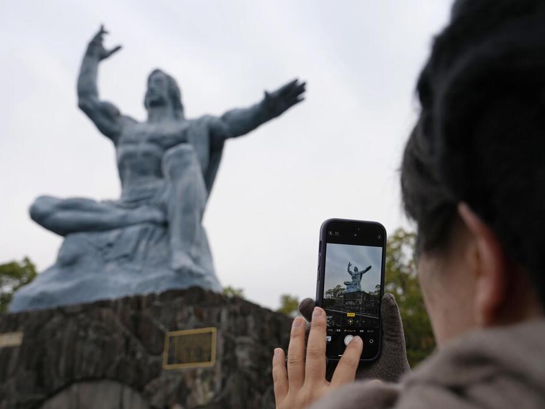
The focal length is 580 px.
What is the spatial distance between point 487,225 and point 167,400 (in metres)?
4.21

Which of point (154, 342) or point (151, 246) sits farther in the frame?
point (151, 246)

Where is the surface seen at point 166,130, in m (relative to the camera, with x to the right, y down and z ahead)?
(-1.20, -0.83, 6.59)

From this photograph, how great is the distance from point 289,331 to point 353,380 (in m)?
3.93

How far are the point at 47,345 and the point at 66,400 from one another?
51cm

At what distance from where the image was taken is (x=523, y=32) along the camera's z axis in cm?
40

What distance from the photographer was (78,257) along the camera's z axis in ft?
18.9

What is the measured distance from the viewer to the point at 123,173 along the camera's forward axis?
662 cm

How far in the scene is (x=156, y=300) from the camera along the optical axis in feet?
15.5

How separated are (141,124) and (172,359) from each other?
3311 millimetres

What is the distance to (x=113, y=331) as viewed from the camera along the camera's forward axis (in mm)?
4686

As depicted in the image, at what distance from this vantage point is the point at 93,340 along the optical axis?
4.71 metres

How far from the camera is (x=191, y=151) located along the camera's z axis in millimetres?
5844

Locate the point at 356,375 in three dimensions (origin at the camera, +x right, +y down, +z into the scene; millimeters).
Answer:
(121, 246, 838)

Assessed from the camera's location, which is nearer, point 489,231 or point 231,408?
point 489,231

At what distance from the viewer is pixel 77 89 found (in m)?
7.05

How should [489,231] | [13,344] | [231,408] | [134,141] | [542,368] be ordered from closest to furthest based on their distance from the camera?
[542,368] → [489,231] → [231,408] → [13,344] → [134,141]

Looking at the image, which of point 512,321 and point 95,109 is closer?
point 512,321

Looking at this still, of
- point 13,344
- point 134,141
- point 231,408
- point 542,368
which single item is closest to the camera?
point 542,368

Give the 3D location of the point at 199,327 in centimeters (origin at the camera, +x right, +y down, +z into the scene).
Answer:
(-56, 94, 448)

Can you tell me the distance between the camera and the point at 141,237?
19.2ft

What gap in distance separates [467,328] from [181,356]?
4.19m

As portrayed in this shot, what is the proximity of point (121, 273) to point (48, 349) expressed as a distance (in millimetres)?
1034
